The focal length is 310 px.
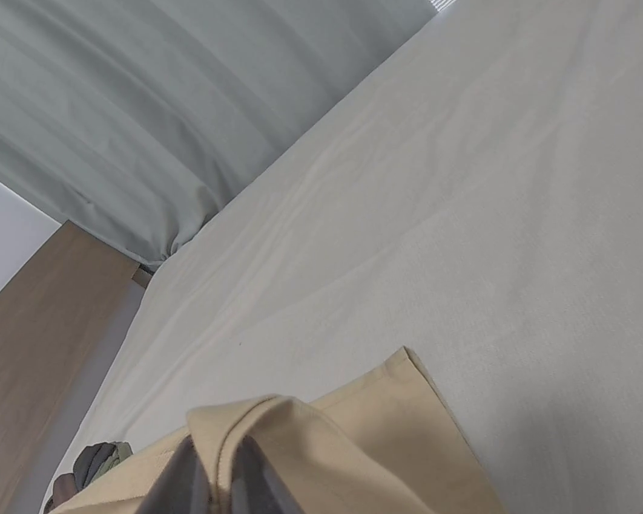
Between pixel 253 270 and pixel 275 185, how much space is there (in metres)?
0.326

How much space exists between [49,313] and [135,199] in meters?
0.552

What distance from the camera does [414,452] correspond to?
7.43 inches

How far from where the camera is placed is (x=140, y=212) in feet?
3.598

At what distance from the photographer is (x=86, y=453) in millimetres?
415

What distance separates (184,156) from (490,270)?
3.268 ft

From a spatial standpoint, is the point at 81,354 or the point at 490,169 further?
the point at 81,354

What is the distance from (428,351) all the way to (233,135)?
92.5 cm

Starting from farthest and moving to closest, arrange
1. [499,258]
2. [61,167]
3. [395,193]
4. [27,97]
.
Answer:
1. [61,167]
2. [27,97]
3. [395,193]
4. [499,258]

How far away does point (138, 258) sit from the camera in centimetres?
119.6

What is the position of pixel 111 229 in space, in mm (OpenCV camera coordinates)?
(-869, -127, 1113)

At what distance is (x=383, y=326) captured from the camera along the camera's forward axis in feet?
0.945

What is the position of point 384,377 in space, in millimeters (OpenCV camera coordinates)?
(53, 92, 244)

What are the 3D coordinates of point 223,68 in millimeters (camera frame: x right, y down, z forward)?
(-254, -564, 817)

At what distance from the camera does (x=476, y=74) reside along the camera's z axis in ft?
1.430

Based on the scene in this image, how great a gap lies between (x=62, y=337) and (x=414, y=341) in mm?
1110

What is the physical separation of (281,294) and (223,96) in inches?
28.87

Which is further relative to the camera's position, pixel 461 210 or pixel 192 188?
pixel 192 188

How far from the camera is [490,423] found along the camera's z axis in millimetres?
178

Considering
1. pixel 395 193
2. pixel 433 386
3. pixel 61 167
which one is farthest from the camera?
pixel 61 167

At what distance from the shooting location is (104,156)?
3.031 feet

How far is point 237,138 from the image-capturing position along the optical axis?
0.965 m

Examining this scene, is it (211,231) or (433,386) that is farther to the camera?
(211,231)
